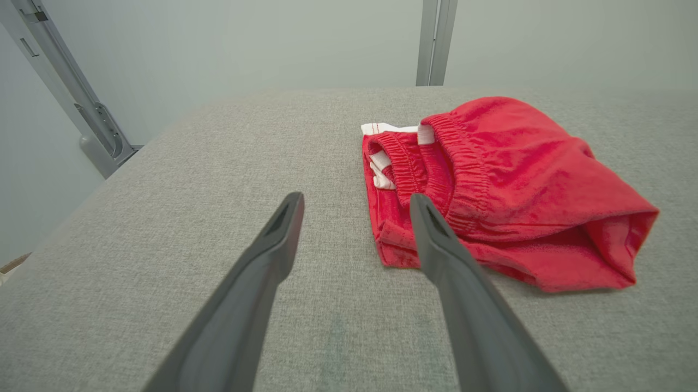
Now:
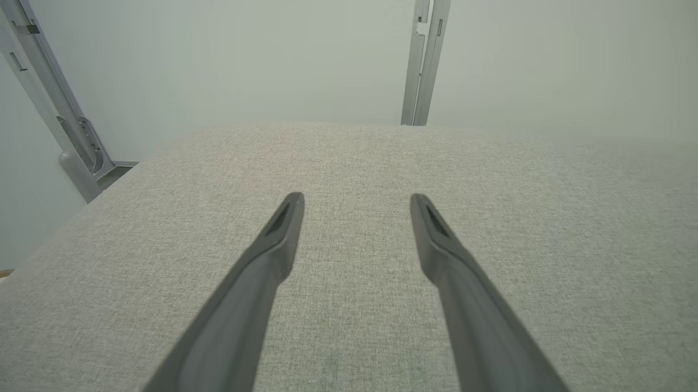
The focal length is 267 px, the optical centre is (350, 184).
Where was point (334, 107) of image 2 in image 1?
[345, 76]
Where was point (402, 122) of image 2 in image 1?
[418, 82]
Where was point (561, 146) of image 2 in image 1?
[592, 97]
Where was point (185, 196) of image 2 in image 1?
[200, 163]
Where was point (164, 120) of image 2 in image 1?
[177, 101]
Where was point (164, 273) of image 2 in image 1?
[183, 235]
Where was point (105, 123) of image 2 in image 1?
[120, 107]
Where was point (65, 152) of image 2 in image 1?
[85, 136]
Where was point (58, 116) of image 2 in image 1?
[75, 103]
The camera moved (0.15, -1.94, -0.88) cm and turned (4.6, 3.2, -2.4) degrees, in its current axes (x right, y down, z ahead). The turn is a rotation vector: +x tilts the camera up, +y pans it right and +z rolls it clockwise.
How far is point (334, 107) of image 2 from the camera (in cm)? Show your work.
In image 1: (345, 76)
Lens distortion: small
With the camera's turn undone = (345, 76) rotated by (-4.6, -3.2, 2.4) degrees = (334, 100)
Shift in y = 100 - 107 = -7 px, too small to triangulate
Depth ≈ 73.6 cm
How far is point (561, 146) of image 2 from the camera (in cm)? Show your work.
In image 1: (592, 97)
Lens distortion: too large to triangulate
Depth ≈ 37.9 cm
